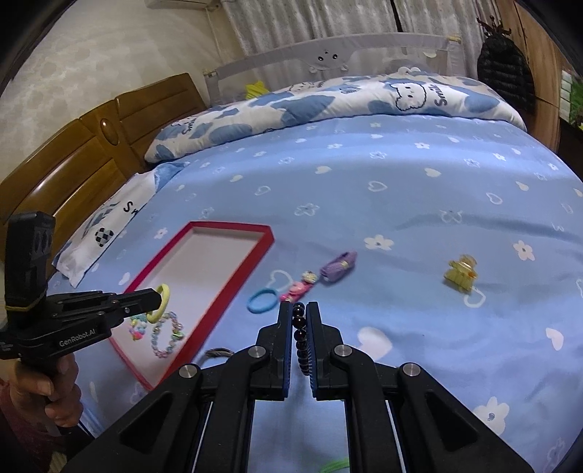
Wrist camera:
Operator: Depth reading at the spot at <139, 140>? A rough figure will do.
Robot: about 957 millimeters
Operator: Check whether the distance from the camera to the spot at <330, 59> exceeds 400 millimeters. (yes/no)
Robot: yes
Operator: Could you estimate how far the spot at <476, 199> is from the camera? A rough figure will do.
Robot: about 299 millimeters
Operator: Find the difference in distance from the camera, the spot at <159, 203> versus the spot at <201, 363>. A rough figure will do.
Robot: about 426 millimeters
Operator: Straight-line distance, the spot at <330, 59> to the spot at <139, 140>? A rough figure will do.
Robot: about 1293 millimeters
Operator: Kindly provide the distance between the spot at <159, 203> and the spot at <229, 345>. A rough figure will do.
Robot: about 620 millimeters
